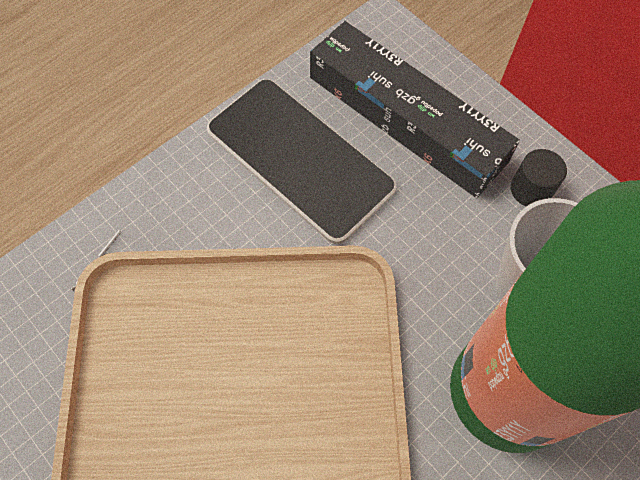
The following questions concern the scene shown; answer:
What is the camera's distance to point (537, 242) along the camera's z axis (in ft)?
1.640

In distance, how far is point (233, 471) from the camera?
0.457 meters

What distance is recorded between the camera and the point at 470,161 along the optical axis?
52.0 centimetres

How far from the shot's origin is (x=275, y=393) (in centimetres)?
47.9

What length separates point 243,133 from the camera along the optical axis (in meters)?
0.564

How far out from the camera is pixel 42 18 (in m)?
1.653

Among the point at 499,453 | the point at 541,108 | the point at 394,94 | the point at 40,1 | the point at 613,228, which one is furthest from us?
the point at 40,1

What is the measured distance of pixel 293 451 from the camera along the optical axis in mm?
463

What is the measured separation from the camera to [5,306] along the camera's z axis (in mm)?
508

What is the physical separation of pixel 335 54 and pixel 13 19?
1392mm

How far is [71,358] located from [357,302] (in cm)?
21.2

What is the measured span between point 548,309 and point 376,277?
0.239 metres

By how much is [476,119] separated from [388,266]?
142 millimetres

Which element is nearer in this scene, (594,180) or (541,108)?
(594,180)

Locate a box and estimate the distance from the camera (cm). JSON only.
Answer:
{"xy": [412, 108], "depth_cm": 54.0}

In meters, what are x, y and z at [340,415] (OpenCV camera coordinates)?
(0.015, 0.125, 0.473)

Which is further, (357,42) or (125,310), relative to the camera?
(357,42)

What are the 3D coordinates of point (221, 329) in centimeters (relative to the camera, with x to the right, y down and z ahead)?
(-7.4, 6.7, 49.9)
